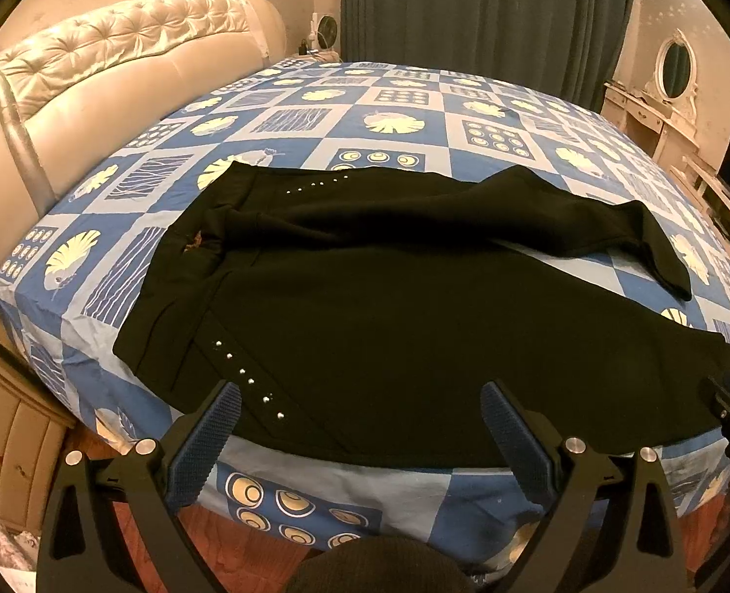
depth from camera for the spot at (500, 474)
[metres] -> around 0.163m
depth from camera for the spot at (270, 229)
[metres] -> around 0.282m
depth from camera for the spot at (430, 450)
[metres] -> around 0.173m
depth from camera for the spot at (215, 538)
[metres] -> around 0.620m
depth from camera for the spot at (401, 476)
[metres] -> around 0.171m
depth from camera for the spot at (132, 170)
[metres] -> around 0.470m
Estimate the distance between the camera and the spot at (434, 131). [metres] -> around 0.524m
